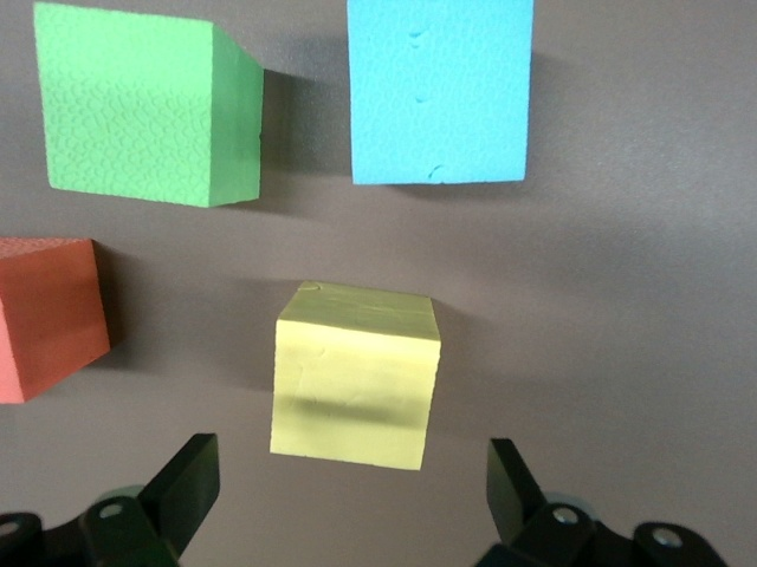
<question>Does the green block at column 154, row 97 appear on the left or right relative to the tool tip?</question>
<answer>Confirmed: left.</answer>
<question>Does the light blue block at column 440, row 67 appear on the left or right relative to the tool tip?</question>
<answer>Confirmed: right.</answer>
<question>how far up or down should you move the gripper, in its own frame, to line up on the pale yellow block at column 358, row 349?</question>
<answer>It's 38 millimeters up in the gripper's frame.</answer>
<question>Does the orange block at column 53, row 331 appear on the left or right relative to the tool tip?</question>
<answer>Confirmed: left.</answer>
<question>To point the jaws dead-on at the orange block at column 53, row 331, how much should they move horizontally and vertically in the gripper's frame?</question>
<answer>The gripper should go 139 millimeters left and 39 millimeters up.</answer>
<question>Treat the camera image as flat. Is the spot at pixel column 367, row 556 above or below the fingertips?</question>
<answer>In the camera image, the spot at pixel column 367, row 556 is below the fingertips.</answer>
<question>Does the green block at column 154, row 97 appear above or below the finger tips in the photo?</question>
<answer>The green block at column 154, row 97 appears above the finger tips in the photo.</answer>
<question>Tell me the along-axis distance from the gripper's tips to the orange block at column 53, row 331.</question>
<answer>Approximately 46 millimeters.</answer>
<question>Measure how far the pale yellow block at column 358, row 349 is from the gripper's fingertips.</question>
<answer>The pale yellow block at column 358, row 349 is 41 millimeters away.</answer>
